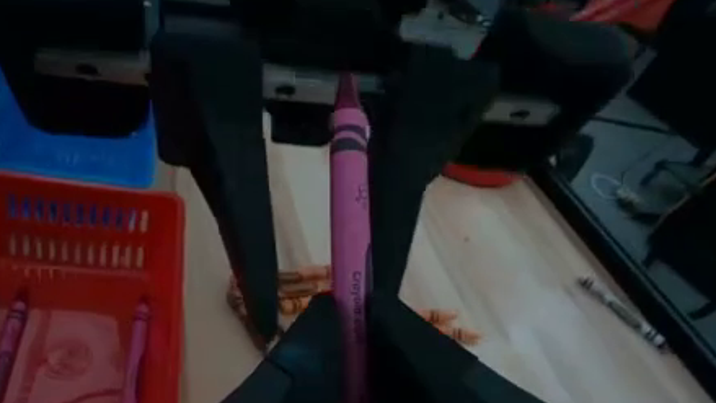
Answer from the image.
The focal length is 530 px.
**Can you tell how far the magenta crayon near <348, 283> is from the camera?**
About 10 cm

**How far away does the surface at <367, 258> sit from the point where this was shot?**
About 11 cm

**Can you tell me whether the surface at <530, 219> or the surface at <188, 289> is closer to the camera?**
The surface at <188, 289>

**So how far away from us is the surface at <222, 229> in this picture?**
About 14 cm

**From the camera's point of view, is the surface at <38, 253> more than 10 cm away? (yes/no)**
Yes

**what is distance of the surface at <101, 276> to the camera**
About 30 cm

